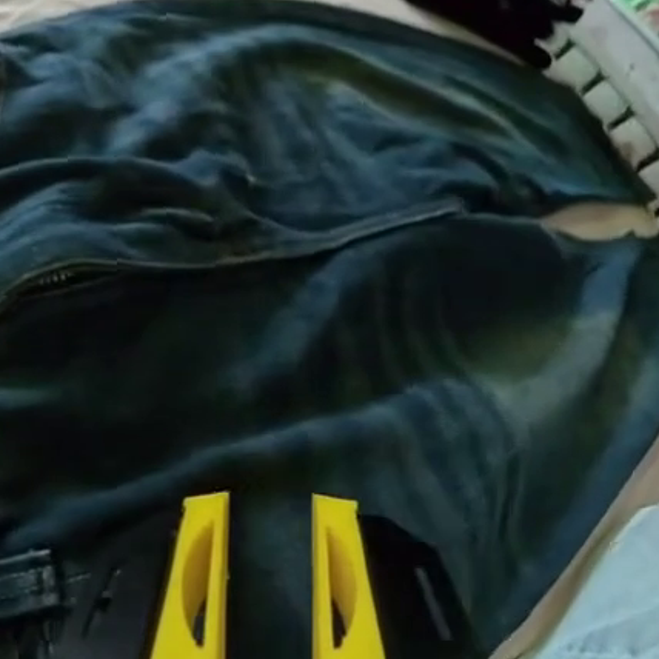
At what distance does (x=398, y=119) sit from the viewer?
337mm

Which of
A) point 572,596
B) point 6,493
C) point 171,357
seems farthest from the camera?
point 572,596

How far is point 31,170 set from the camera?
0.182 m

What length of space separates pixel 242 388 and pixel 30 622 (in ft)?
0.435

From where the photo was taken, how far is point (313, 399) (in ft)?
0.676

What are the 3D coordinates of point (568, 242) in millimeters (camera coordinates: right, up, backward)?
(238, 104, -423)

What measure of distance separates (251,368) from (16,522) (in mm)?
120

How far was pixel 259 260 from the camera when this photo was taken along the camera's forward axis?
0.223 metres

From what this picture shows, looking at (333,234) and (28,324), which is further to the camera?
(333,234)

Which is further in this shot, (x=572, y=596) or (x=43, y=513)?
(x=572, y=596)

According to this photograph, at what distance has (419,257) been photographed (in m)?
0.269

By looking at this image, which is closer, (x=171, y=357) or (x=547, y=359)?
(x=171, y=357)

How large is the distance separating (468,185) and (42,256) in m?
0.264

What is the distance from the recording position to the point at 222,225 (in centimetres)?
22.1

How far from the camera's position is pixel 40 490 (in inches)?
5.27

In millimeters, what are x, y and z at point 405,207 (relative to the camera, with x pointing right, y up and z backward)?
(47, 78, -278)

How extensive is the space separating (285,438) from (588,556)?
263mm

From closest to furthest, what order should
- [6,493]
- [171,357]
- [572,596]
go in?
1. [6,493]
2. [171,357]
3. [572,596]

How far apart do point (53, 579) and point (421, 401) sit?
20.0cm

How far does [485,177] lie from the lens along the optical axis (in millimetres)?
321

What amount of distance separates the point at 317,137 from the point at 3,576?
0.301 metres

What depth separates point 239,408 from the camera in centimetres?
18.5

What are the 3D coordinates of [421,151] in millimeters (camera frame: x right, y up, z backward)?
(66, 132, -316)
